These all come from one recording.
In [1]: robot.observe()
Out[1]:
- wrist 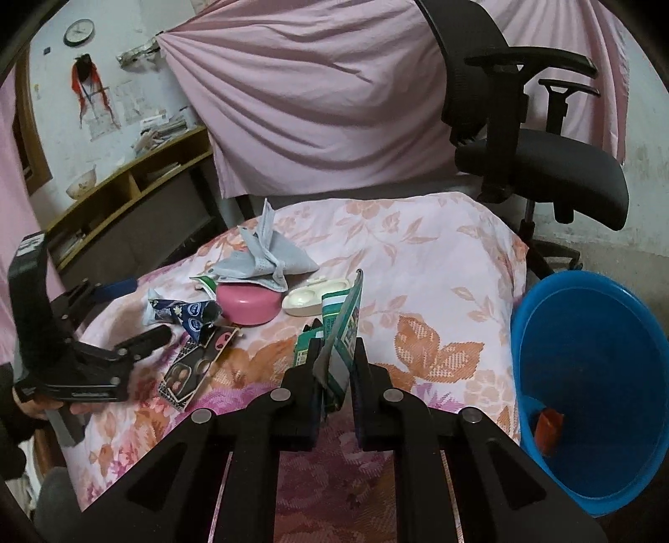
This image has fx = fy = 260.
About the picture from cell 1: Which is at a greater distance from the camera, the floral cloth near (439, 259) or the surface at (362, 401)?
The floral cloth near (439, 259)

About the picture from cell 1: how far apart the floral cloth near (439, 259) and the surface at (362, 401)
Around 14.1 cm

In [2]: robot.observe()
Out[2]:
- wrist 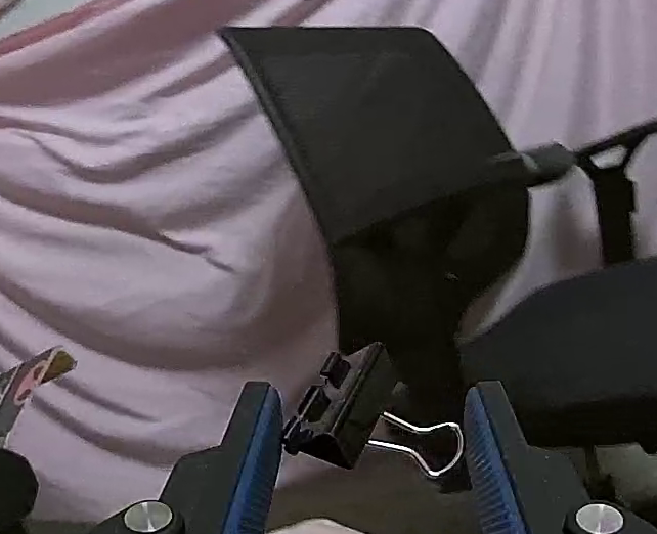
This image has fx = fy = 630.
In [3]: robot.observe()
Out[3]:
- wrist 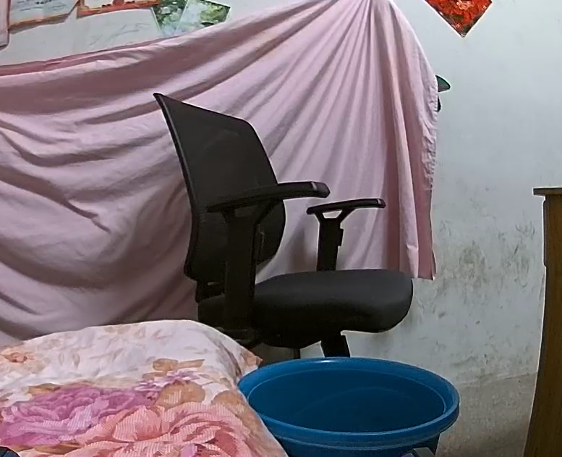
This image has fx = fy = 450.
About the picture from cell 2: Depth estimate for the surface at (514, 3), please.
Around 99.0 cm

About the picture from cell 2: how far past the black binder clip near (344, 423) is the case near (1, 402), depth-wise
Around 4.8 cm

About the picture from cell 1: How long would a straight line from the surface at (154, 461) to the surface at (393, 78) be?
Around 98.2 cm

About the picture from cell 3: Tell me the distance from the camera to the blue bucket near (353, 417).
Around 59.5 cm

